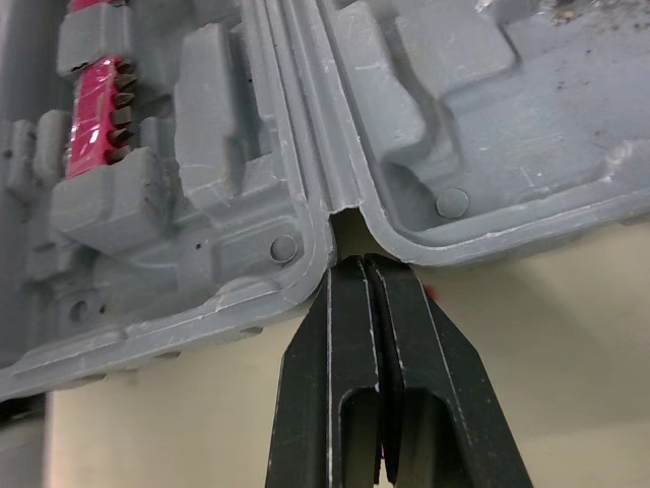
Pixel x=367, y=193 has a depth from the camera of 3.2 inches.
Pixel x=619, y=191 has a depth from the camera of 2.7 inches.
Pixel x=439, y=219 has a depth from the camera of 3.6 inches.
